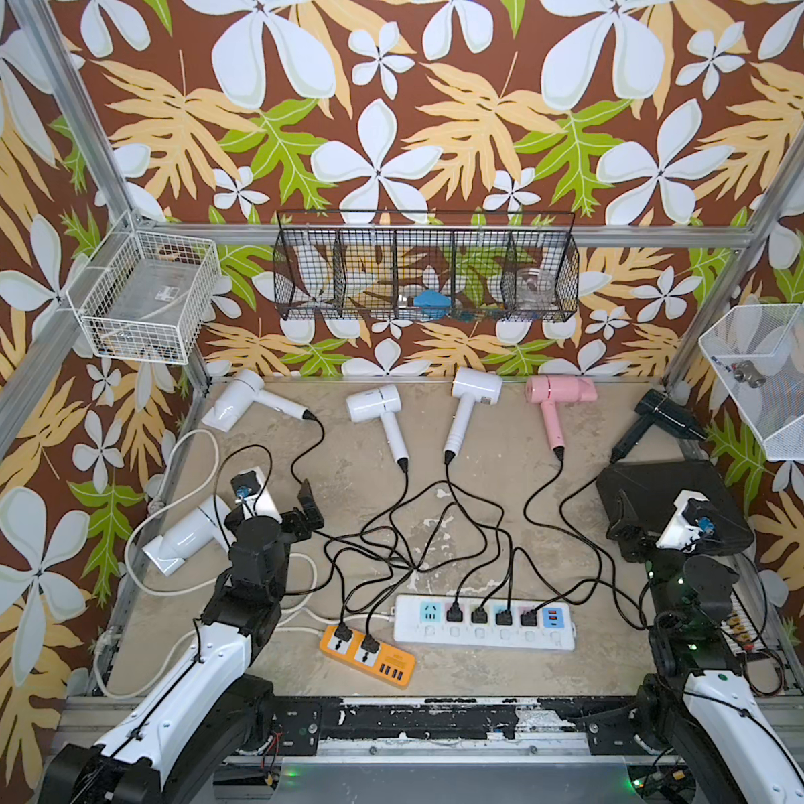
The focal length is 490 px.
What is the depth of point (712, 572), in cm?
61.8
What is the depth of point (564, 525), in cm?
98.1
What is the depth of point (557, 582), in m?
0.913
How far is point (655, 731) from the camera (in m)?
0.675
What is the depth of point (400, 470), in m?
1.056
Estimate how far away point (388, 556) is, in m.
0.927
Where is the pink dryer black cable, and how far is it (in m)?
(504, 618), 0.814 m
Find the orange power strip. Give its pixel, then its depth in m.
(385, 663), 0.792 m
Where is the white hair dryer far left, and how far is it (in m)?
(244, 390), 1.142 m
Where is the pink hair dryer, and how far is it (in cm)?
(549, 390), 113.5 cm
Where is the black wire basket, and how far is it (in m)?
(340, 265), 0.983 m
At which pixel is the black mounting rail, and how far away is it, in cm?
(609, 726), 74.9 cm
